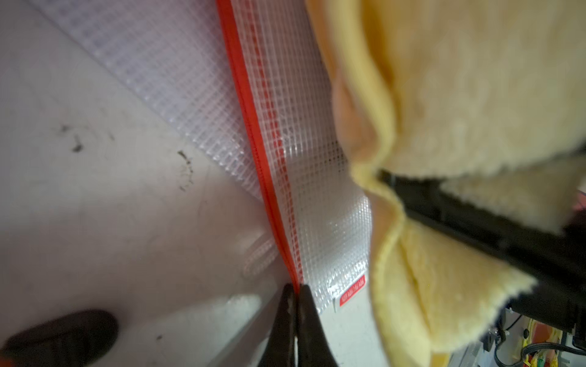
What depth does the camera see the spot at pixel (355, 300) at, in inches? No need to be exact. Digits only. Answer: 5
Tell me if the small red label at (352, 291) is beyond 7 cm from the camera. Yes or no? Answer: Yes
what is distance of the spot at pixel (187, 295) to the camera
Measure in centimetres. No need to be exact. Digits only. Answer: 7
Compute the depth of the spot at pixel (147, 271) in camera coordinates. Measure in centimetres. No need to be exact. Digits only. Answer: 7
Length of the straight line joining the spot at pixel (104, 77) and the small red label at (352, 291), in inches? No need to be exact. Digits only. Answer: 6
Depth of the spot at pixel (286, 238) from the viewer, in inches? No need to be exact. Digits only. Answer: 4
